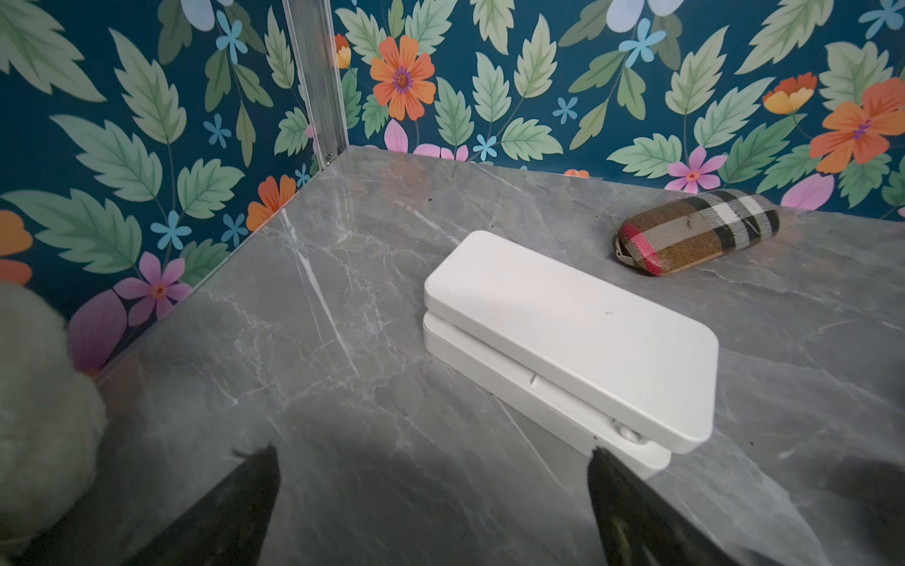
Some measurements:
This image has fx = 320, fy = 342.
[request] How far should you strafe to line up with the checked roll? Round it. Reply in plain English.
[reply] To line the gripper up with the checked roll, it needs to move 21 centimeters right.
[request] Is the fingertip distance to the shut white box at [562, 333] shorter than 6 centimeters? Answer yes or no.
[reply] no
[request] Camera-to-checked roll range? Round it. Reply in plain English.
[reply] From the lens, the checked roll is about 26 centimeters away.
